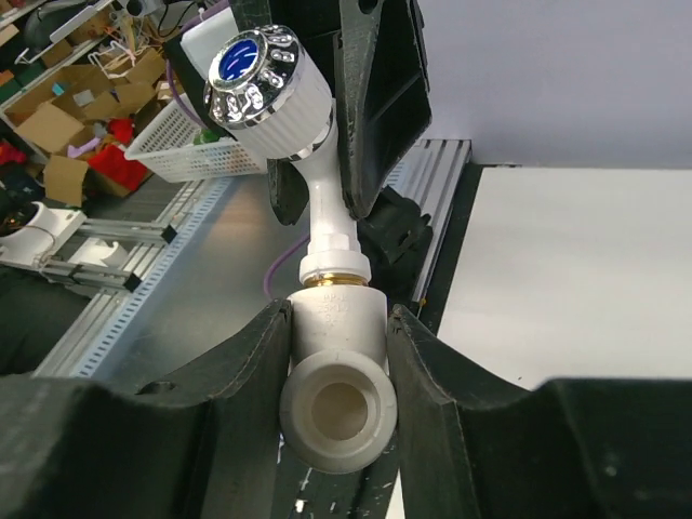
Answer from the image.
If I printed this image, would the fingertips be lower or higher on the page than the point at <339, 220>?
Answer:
lower
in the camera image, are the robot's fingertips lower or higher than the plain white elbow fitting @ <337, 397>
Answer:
higher
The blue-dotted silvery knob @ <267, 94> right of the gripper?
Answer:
nope
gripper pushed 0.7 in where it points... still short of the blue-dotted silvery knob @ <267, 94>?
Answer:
yep
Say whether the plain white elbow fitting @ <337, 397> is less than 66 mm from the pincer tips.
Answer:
yep
